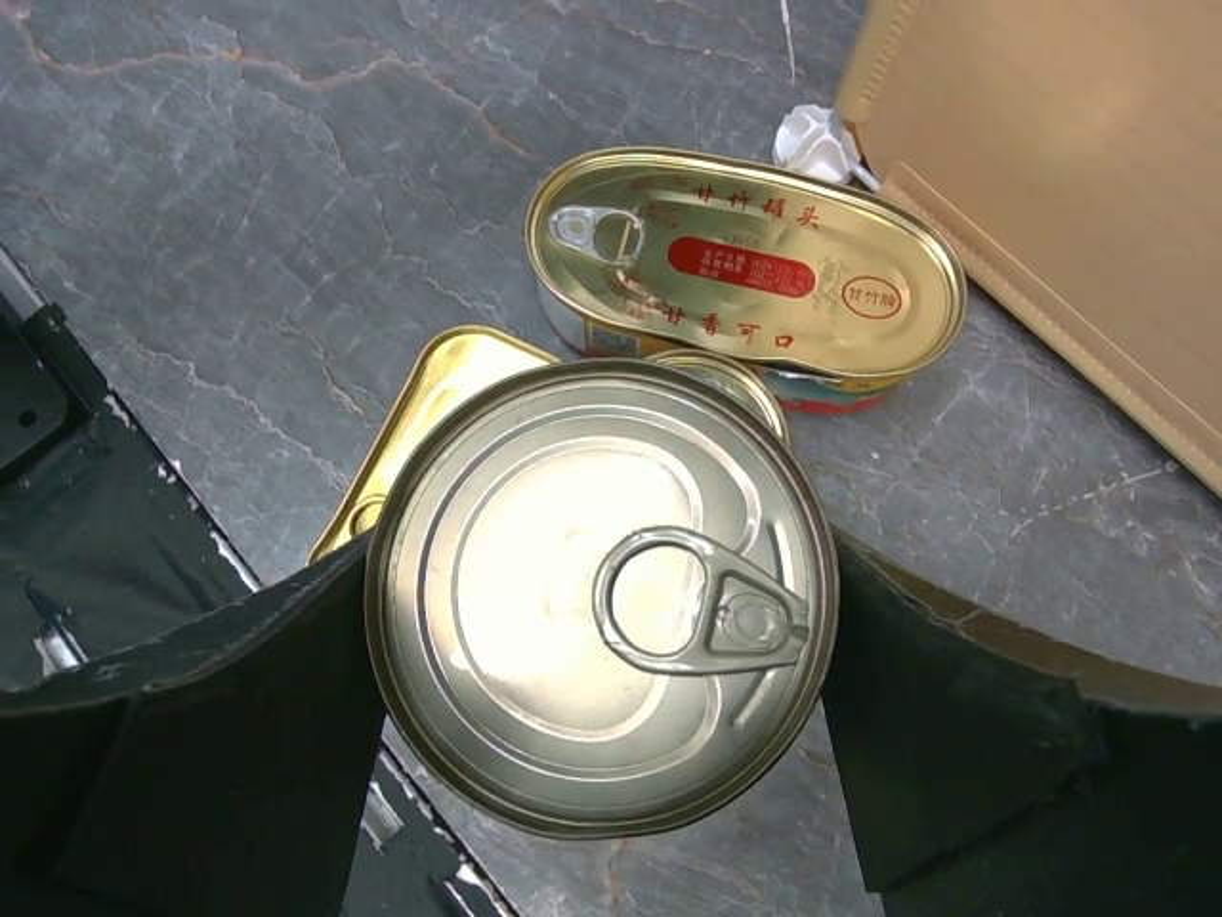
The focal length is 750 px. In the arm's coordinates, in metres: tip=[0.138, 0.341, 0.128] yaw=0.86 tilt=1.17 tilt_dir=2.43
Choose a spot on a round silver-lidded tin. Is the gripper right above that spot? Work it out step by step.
Round silver-lidded tin: pixel (604, 593)
Spot straight below the gripper: (601, 545)
Error right in the picture: about 0.001 m
Error up in the picture: about -0.014 m
Picture right, in the arm's axes = (cos(yaw), sin(yaw)) = (cos(0.86), sin(0.86)) = (0.652, 0.758)
Picture up, in the arm's axes = (-sin(yaw), cos(yaw)) = (-0.758, 0.652)
Move = error right * picture right + error up * picture up = 0.001 * (0.652, 0.758) + (-0.014) * (-0.758, 0.652) = (0.011, -0.008) m
New position = tip + move = (0.138, 0.341) + (0.011, -0.008) = (0.149, 0.333) m
Length of the move = sqrt(0.011^2 + (-0.008)^2) = 0.014 m
Lined up (within 0.02 m)? 0.014 < 0.02, so yes
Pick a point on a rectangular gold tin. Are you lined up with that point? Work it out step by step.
Rectangular gold tin: pixel (468, 358)
Spot straight below the gripper: (601, 545)
Error right in the picture: about -0.042 m
Error up in the picture: about 0.070 m
Picture right, in the arm's axes = (cos(yaw), sin(yaw)) = (cos(0.86), sin(0.86)) = (0.652, 0.758)
Picture up, in the arm's axes = (-sin(yaw), cos(yaw)) = (-0.758, 0.652)
Move = error right * picture right + error up * picture up = -0.042 * (0.652, 0.758) + 0.070 * (-0.758, 0.652) = (-0.080, 0.014) m
New position = tip + move = (0.138, 0.341) + (-0.080, 0.014) = (0.058, 0.355) m
Length of the move = sqrt((-0.080)^2 + 0.014^2) = 0.081 m
Lined up (within 0.02 m)? 0.081 >= 0.02, so no
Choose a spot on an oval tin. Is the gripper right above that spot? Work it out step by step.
Oval tin: pixel (753, 262)
Spot straight below the gripper: (601, 545)
Error right in the picture: about 0.051 m
Error up in the picture: about 0.108 m
Picture right, in the arm's axes = (cos(yaw), sin(yaw)) = (cos(0.86), sin(0.86)) = (0.652, 0.758)
Picture up, in the arm's axes = (-sin(yaw), cos(yaw)) = (-0.758, 0.652)
Move = error right * picture right + error up * picture up = 0.051 * (0.652, 0.758) + 0.108 * (-0.758, 0.652) = (-0.049, 0.109) m
New position = tip + move = (0.138, 0.341) + (-0.049, 0.109) = (0.089, 0.450) m
Length of the move = sqrt((-0.049)^2 + 0.109^2) = 0.120 m
Lined up (within 0.02 m)? 0.120 >= 0.02, so no
